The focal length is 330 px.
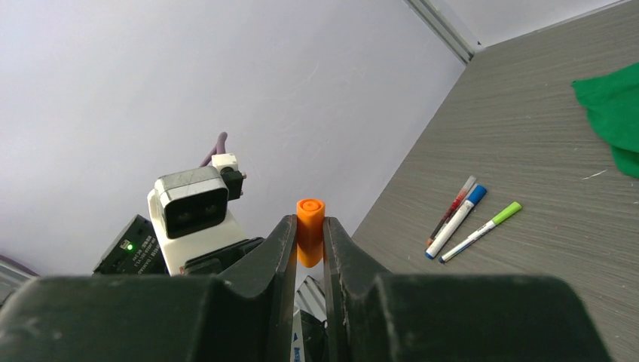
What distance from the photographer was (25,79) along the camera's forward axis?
0.614 m

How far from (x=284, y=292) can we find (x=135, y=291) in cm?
5.4

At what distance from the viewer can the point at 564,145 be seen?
0.452m

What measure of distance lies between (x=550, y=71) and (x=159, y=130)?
75.7cm

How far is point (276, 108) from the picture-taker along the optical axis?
0.752 m

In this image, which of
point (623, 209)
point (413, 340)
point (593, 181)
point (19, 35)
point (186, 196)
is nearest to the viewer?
point (413, 340)

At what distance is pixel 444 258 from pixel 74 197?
0.715 meters

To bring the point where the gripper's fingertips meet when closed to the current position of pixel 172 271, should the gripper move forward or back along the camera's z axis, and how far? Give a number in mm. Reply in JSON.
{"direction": "forward", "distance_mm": 68}

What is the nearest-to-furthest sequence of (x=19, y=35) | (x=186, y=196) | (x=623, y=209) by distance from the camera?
(x=186, y=196), (x=623, y=209), (x=19, y=35)

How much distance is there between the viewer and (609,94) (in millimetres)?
411

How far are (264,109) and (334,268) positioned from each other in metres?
0.698

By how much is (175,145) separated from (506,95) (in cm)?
68.1

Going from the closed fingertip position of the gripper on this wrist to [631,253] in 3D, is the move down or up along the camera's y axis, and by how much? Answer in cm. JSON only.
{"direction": "down", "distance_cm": 5.0}

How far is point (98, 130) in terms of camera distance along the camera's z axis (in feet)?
2.158

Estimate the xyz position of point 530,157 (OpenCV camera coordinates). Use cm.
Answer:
(32.6, -4.2, 48.8)

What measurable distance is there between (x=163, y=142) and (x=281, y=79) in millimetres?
293

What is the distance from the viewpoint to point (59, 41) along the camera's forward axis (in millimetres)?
620

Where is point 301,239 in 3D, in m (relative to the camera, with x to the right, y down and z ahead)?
(-0.006, 0.023, 0.140)

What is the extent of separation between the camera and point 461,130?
2.219ft

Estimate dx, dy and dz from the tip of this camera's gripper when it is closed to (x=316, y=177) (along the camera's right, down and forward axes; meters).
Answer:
(0.006, -0.036, 0.652)

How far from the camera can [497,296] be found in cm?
3.2

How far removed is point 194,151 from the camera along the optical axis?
2.342 ft

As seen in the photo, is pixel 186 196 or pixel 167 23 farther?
pixel 167 23

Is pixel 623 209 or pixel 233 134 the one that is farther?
pixel 233 134

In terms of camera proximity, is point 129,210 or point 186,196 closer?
point 186,196

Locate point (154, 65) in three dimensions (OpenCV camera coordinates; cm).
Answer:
(-33.5, -24.8, 67.1)

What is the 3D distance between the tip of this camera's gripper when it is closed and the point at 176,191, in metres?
0.098
